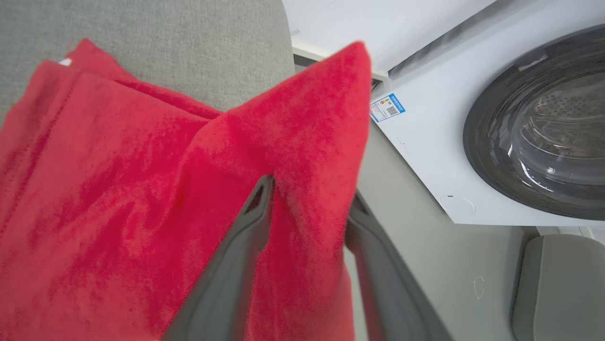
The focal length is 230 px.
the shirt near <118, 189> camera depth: 14 centimetres
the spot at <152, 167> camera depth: 15 centimetres
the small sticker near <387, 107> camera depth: 66 centimetres
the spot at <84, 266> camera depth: 12 centimetres
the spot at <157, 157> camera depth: 15 centimetres
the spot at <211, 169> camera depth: 14 centimetres
